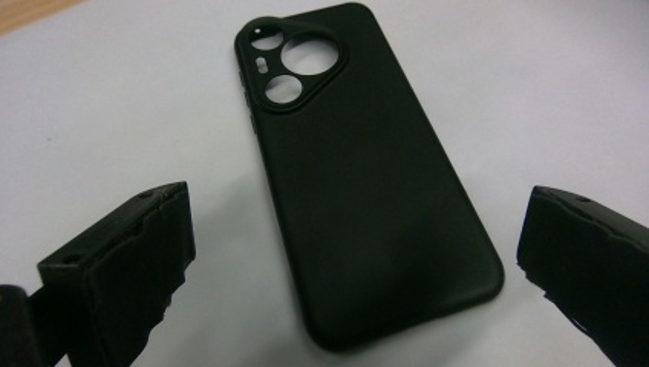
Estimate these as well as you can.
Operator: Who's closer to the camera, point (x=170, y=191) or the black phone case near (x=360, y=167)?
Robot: Point (x=170, y=191)
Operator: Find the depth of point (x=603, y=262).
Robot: Approx. 67 mm
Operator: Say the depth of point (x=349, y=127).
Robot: Approx. 148 mm
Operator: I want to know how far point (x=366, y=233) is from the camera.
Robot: Approx. 129 mm
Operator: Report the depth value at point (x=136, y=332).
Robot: Approx. 66 mm
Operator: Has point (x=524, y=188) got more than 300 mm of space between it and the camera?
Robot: No
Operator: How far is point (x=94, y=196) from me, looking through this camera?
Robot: Approx. 149 mm
